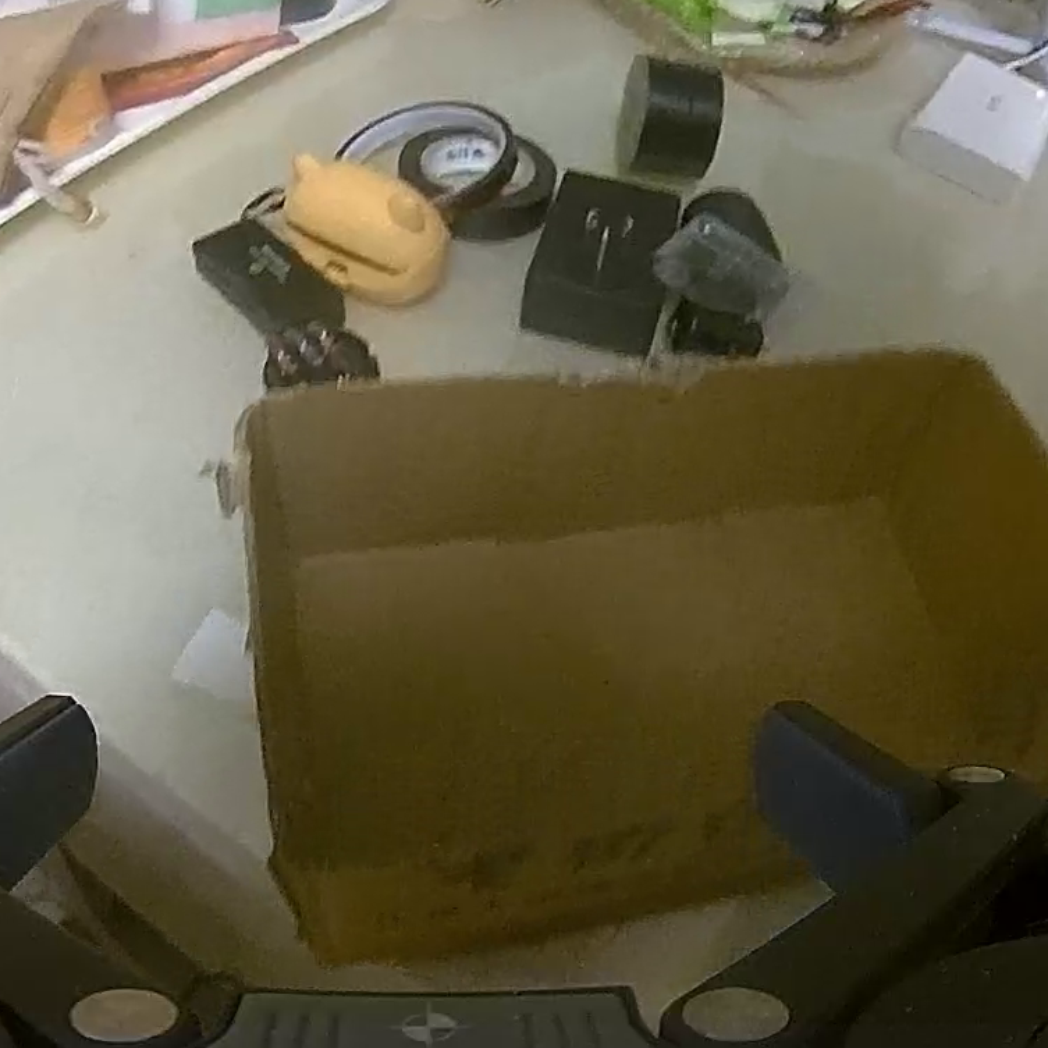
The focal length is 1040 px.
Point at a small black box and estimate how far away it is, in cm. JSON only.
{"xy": [593, 287], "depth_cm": 38.8}
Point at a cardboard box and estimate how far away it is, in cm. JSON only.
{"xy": [532, 608], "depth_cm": 31.9}
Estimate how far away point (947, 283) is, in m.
0.463
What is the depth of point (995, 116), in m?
0.541
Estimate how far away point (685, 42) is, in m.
0.581
